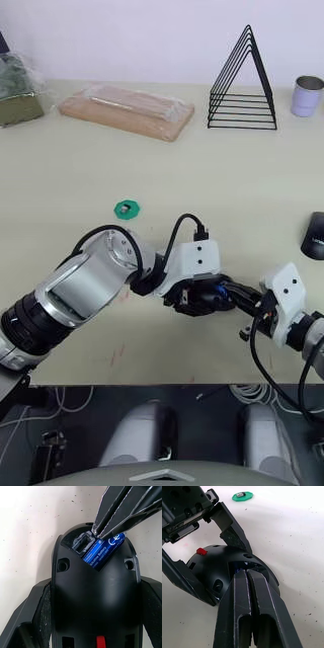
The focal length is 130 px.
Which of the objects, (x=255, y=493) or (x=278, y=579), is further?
(x=255, y=493)

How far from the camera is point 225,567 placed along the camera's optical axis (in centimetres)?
11.6

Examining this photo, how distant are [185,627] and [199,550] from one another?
7.6 cm

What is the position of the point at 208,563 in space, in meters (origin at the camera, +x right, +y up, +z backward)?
(-0.033, 0.003, -0.123)

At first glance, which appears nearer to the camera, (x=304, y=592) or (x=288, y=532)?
(x=304, y=592)

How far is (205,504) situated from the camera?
0.370ft

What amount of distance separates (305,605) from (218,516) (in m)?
0.12

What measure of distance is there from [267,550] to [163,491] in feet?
0.40

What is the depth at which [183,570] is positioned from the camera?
10.3cm

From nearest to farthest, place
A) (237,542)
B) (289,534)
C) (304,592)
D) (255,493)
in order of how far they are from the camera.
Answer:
1. (304,592)
2. (237,542)
3. (289,534)
4. (255,493)

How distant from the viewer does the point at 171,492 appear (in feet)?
0.31

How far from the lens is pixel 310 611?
11.2cm

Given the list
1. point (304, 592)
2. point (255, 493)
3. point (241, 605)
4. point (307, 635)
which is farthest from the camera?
point (255, 493)

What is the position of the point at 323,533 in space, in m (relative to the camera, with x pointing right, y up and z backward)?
(0.103, 0.043, -0.174)

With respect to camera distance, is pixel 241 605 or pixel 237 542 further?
pixel 237 542

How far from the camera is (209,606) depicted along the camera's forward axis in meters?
0.12

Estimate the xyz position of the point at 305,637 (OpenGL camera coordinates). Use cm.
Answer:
(4.6, -5.2, -10.0)

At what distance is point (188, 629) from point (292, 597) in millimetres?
97

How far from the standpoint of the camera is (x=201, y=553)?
5.39 inches

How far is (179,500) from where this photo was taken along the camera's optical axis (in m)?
0.10

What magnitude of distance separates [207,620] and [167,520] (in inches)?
3.54

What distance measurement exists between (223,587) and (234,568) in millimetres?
20

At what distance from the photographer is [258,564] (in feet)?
0.41
